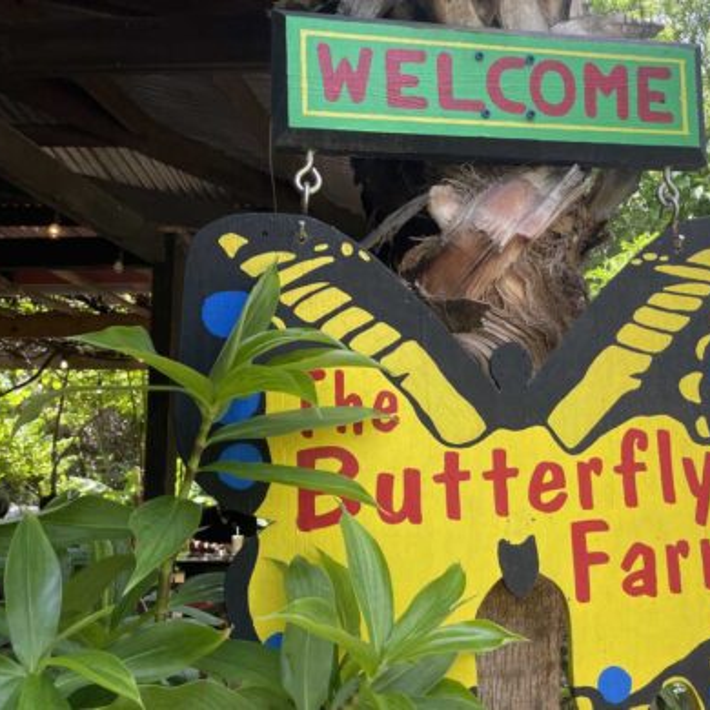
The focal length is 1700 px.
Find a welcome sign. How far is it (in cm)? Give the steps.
Position in the image: (485, 93)
Edge pixels: (273, 79), (699, 111)
Apparent size = √((699 − 273)² + (111 − 79)²) = 427 px
Physical size ≈ 51.0 cm
Distance = focal length × physical size / apparent size = 1700 × 51.0 / 427 = 203.0 cm
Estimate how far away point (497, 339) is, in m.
2.073
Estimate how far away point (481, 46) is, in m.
2.038
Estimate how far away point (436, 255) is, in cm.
206.0
